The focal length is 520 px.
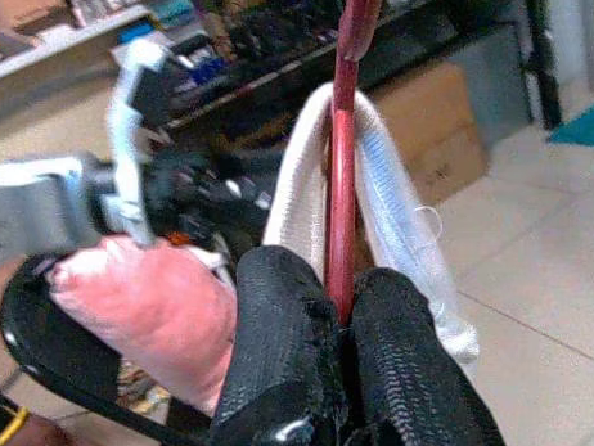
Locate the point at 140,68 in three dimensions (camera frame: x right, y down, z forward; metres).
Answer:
(-0.085, -0.084, 0.287)

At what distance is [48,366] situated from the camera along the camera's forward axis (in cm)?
61.8

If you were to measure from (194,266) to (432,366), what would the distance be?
0.805m

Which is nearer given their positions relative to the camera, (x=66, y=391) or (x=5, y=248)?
(x=5, y=248)

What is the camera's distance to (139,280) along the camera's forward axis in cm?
74.8

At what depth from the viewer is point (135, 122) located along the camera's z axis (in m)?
0.302

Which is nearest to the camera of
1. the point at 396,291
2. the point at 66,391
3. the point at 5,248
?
the point at 396,291

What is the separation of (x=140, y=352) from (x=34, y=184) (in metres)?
0.501

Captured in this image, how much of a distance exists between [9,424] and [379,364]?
3.205 ft

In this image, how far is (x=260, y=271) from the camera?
3.39 inches

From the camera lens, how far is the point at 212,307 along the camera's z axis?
0.824 metres

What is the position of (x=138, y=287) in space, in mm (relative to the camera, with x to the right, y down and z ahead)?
(-227, 92, 744)

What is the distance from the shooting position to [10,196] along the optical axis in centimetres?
30.0

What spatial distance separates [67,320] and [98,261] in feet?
0.307

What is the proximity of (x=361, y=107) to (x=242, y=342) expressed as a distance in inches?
2.89

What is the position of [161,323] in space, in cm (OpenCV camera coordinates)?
(-19.9, 14.7, 76.2)

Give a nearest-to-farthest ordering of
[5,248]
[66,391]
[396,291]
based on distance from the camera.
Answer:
1. [396,291]
2. [5,248]
3. [66,391]

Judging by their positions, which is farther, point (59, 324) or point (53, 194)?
point (59, 324)

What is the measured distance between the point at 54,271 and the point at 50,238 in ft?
1.349

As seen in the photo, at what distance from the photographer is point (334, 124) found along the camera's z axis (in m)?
0.119

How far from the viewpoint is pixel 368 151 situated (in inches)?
5.17

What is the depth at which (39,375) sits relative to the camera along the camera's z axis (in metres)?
0.601
